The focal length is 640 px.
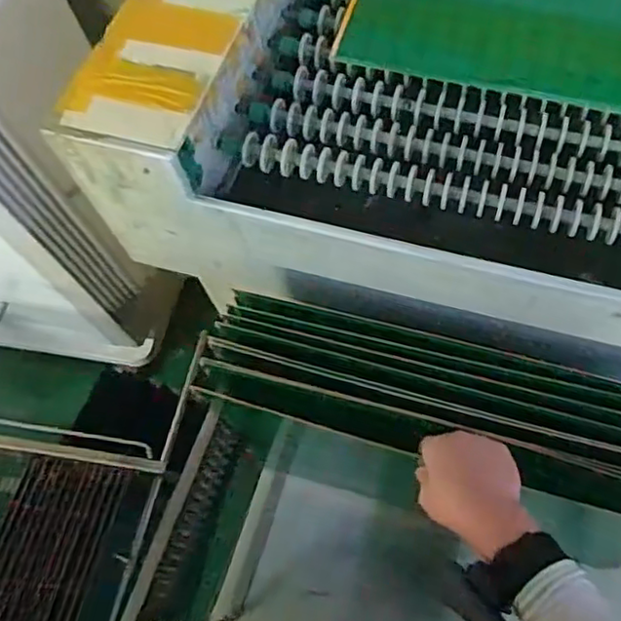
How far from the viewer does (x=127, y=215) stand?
2.539 ft

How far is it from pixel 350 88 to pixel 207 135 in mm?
182

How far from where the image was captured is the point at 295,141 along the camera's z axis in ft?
2.383

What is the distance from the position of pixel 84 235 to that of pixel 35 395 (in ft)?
1.819

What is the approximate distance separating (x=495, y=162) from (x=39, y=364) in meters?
1.330

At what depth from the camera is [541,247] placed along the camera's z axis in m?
0.659

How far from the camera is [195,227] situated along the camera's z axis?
2.427ft

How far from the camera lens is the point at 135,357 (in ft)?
5.373

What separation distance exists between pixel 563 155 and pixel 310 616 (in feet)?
2.369

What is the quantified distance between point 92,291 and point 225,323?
2.476 ft

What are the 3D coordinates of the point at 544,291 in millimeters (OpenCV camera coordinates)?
(245, -20, 640)

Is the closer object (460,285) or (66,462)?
(460,285)

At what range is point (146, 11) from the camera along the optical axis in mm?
745

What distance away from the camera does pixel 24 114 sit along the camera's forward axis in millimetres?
1078

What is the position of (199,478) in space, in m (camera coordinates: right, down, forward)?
(-0.136, 0.210, 0.834)

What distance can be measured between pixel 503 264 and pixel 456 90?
235 mm

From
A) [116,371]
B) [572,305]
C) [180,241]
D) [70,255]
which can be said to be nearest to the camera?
[572,305]

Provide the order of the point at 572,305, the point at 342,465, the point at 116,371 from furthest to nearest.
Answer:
1. the point at 116,371
2. the point at 342,465
3. the point at 572,305

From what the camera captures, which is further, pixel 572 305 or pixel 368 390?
pixel 368 390

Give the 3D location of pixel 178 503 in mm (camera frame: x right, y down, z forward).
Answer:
(-153, 229, 795)

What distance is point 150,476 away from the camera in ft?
3.496

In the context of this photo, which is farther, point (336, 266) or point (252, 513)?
point (252, 513)

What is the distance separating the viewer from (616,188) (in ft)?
2.167
